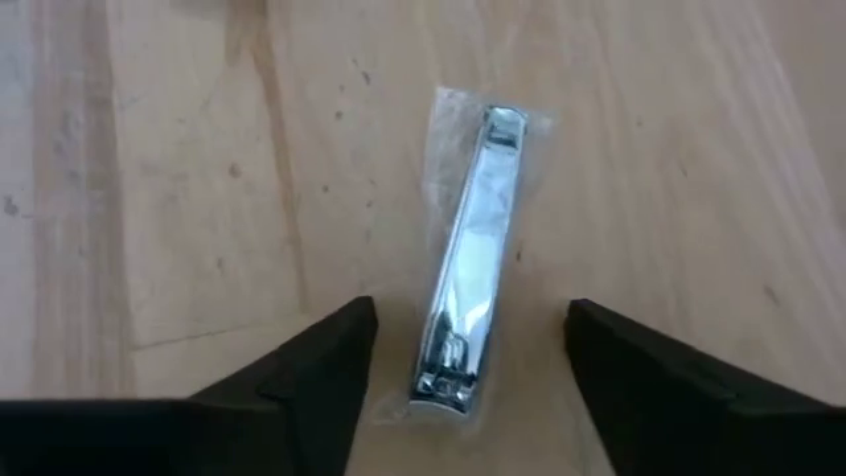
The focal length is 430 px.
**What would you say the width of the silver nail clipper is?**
Close to 11 mm.

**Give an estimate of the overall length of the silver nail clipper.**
Probably 62 mm.

